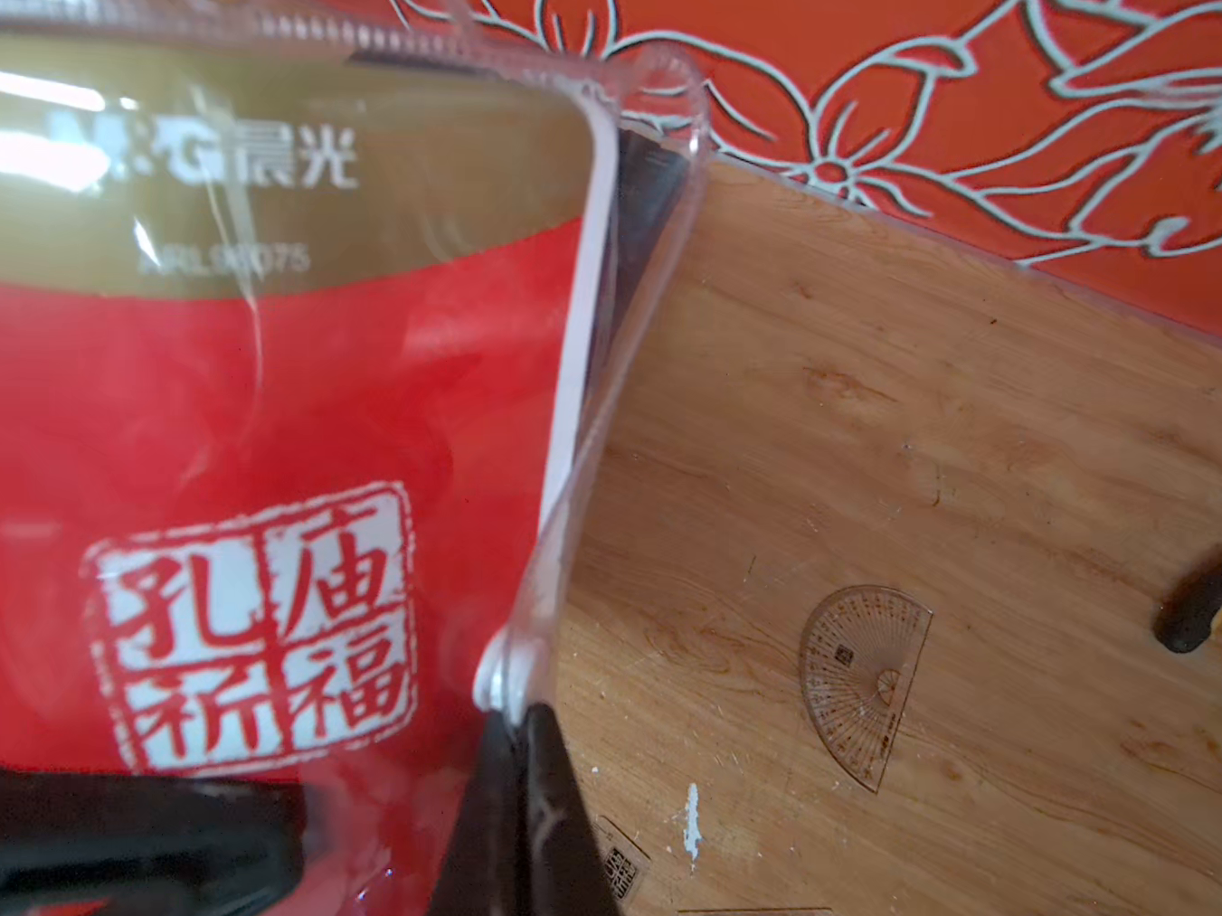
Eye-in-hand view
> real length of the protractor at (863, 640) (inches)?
close to 3.5 in
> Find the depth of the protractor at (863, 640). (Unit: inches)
Depth: 13.1 in.
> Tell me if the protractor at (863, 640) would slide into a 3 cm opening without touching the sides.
No
